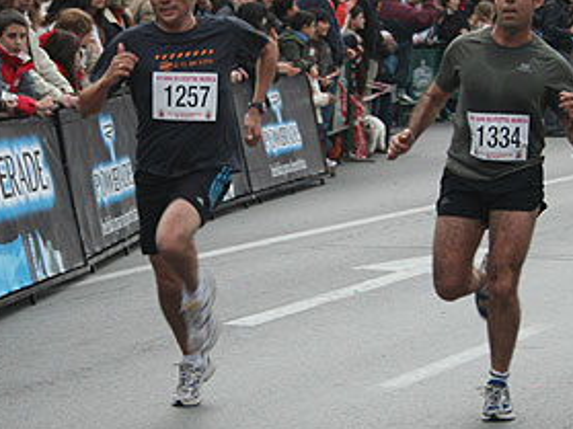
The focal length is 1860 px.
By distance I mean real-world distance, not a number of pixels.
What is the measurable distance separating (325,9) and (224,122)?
33.1 feet

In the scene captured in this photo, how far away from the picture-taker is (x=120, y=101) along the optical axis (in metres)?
14.1

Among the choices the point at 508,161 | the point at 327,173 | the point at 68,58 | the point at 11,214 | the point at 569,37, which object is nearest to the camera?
the point at 508,161

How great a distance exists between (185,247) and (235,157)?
24.0 inches

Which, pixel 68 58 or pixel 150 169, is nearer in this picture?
pixel 150 169

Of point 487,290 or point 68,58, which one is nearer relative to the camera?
point 487,290

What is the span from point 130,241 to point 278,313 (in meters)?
3.02

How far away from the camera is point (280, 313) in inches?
435

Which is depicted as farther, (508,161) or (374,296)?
(374,296)

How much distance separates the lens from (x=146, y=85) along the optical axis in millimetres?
8735

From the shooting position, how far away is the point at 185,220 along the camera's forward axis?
28.0 feet

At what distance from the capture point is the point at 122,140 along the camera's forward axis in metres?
13.9

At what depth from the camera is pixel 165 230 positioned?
8.51 meters

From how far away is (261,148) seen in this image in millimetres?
16916

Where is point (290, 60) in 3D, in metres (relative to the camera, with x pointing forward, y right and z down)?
(18.16, 0.04, -1.50)

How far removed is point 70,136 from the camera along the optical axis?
41.0 ft

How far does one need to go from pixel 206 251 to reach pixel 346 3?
7.25m

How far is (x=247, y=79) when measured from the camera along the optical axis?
54.5 ft

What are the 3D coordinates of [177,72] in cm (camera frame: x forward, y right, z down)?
(868, -51, -66)

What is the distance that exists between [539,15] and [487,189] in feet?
49.8

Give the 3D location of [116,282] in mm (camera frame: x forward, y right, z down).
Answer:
(12223, -1120, 446)

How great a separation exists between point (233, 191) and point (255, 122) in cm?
727

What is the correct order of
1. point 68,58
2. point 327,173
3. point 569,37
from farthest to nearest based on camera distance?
point 569,37
point 327,173
point 68,58
